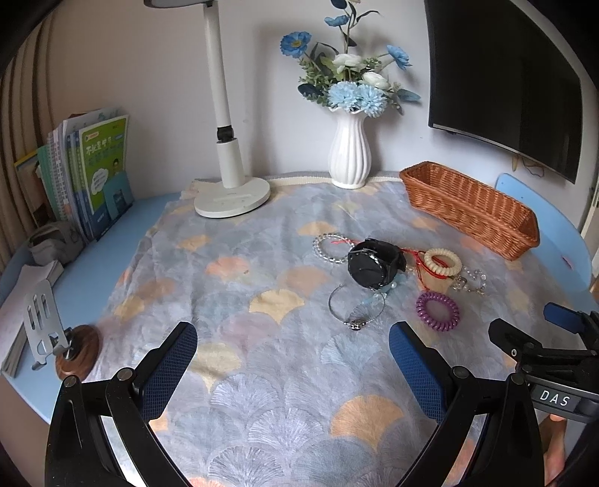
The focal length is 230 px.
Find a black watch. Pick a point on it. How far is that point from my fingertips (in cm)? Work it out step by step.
Where the fingertips would meet: pixel (294, 316), depth: about 13.1 cm
Black watch: pixel (375, 262), depth: about 23.3 cm
Forward = object depth - fingertip depth = 23.3 - 13.1 = 10.2 cm
Right of the fingertips: about 8.5 cm
Down from the fingertips: about -2.8 cm
Straight-line distance = sqrt(forward^2 + right^2 + down^2) = sqrt(10.2^2 + 8.5^2 + (-2.8)^2) = 13.6 cm
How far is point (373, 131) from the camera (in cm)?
47.7
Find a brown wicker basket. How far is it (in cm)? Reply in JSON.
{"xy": [468, 205], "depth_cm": 28.0}
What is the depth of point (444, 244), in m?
0.31
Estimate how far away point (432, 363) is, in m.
0.07
